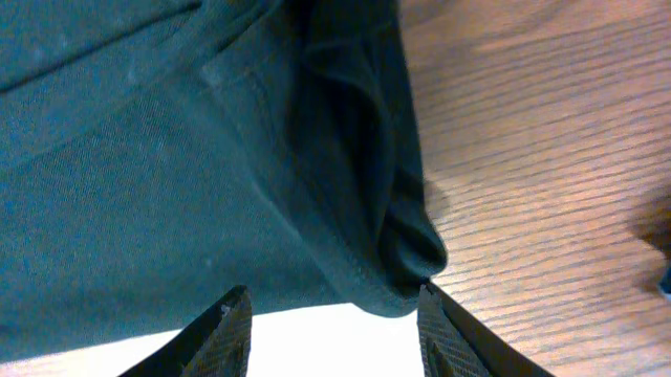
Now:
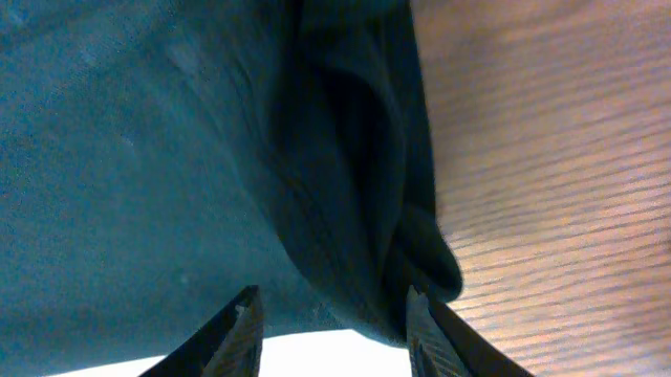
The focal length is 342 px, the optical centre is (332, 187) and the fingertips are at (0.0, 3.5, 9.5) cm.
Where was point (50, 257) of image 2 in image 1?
[96, 245]
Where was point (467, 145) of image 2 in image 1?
[450, 141]
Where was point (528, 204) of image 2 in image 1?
[505, 191]
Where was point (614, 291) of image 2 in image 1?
[582, 265]
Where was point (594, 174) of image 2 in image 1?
[560, 164]
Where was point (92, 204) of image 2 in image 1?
[130, 200]
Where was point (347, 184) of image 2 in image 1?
[348, 177]
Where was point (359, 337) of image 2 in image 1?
[359, 310]
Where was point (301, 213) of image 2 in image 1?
[312, 199]
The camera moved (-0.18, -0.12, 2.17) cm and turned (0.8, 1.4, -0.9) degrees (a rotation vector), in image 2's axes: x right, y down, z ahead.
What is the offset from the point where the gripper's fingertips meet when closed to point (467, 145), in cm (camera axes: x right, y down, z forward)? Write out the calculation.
In image 1: (450, 141)
Lens distortion: small
Without the rotation = (450, 141) rotated by (-0.8, -1.4, 0.9) degrees = (441, 148)
Shift in x = 441 - 467 = -26 px
Pixels from centre = 441 - 332 = 109 px
Depth = (focal length * move right - pixels from centre * move ahead) / shift = (342 * (-0.18) - 109 * 2.17) / (-26) = (-61.56 - 236.53) / (-26) = -298.09 / (-26) = 11.5 cm
Right of the camera = (x - centre x) * depth / focal length = (467 - 332) * 11.5 / 342 = 4.5 cm
Down from the camera = (y - centre y) * depth / focal length = (145 - 187) * 11.5 / 342 = -1.4 cm
Offset = (right, down, depth) - fingertips = (4.5, -1.4, 11.5) - (0.0, 3.5, 9.5) = (4.5, -4.9, 2.0) cm
Between the fingers? no
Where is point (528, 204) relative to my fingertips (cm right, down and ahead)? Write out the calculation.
In image 1: (505, 191)
Lens distortion: small
Without the rotation = (505, 191) rotated by (-0.8, -1.4, 0.9) degrees = (495, 198)
Shift in x = 495 - 528 = -33 px
Pixels from centre = 495 - 332 = 163 px
Depth = (focal length * move right - pixels from centre * move ahead) / shift = (342 * (-0.18) - 163 * 2.17) / (-33) = (-61.56 - 353.71) / (-33) = -415.27 / (-33) = 12.6 cm
Right of the camera = (x - centre x) * depth / focal length = (528 - 332) * 12.6 / 342 = 7.2 cm
Down from the camera = (y - centre y) * depth / focal length = (204 - 187) * 12.6 / 342 = 0.6 cm
Offset = (right, down, depth) - fingertips = (7.2, 0.6, 12.6) - (0.0, 3.5, 9.5) = (7.2, -2.9, 3.1) cm
Between the fingers? no
